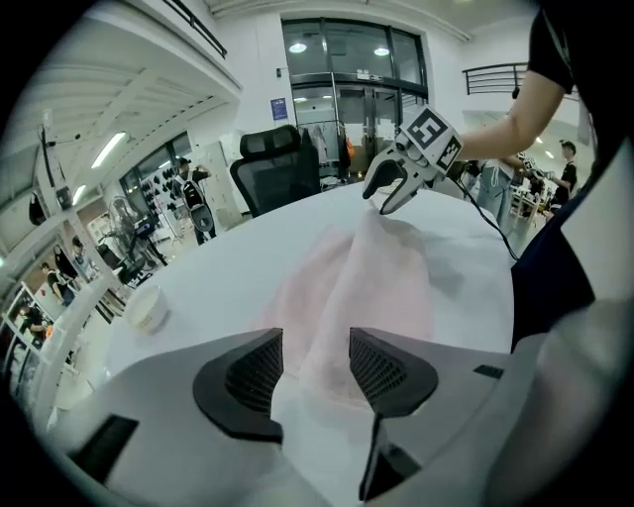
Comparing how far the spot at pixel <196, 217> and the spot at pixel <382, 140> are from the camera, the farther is the spot at pixel <382, 140>.
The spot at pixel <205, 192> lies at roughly two hundred sixty-eight centimetres from the camera.
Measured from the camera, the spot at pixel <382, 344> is eight centimetres away.
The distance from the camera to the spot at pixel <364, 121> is two hundred eighty-four centimetres.
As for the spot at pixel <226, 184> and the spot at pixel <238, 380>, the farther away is the spot at pixel <226, 184>.
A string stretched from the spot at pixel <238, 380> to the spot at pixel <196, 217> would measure three hundred five centimetres.
